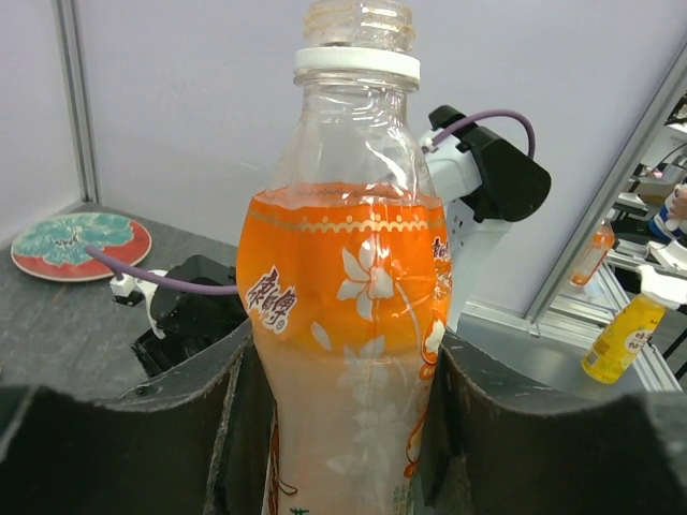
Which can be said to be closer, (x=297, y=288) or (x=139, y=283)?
(x=297, y=288)

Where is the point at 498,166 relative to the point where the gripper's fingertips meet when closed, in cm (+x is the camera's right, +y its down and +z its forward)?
(14.2, -10.6, 24.6)

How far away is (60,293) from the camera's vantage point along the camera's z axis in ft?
2.234

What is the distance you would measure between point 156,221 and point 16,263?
27.6cm

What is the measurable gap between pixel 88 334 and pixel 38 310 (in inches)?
3.77

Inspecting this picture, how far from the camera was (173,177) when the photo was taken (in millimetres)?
900

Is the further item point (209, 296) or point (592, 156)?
point (592, 156)

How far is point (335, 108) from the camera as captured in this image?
9.5 centimetres

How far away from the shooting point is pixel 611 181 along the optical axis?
2.355 feet

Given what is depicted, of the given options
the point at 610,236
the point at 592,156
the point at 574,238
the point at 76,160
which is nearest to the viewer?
the point at 592,156

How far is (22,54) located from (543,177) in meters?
0.853

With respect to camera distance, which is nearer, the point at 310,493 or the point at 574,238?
the point at 310,493

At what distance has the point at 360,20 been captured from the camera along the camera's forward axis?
89 mm

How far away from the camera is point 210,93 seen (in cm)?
79.4

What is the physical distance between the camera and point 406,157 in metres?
0.097

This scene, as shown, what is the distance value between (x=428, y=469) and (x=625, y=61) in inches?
29.61

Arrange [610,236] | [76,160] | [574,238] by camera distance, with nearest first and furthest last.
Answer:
[574,238] < [76,160] < [610,236]

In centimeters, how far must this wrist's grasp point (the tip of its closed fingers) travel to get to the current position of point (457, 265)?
36.7

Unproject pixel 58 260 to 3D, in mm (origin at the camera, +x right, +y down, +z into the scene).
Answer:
(-511, 2, 728)

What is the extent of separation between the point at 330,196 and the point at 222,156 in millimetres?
831

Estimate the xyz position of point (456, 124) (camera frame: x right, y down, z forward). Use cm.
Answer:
(10.5, -13.1, 41.0)

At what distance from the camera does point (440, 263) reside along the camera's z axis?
96 mm

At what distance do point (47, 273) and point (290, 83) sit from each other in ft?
1.723

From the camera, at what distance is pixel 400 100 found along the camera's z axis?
9.8cm

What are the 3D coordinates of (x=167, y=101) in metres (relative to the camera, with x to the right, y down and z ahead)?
(-0.357, -0.309, 0.817)

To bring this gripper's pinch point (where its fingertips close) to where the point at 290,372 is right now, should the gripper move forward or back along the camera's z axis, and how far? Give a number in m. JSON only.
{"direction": "back", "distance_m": 0.060}

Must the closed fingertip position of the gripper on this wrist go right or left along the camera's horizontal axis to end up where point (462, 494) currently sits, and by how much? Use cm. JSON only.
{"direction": "right", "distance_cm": 2.2}
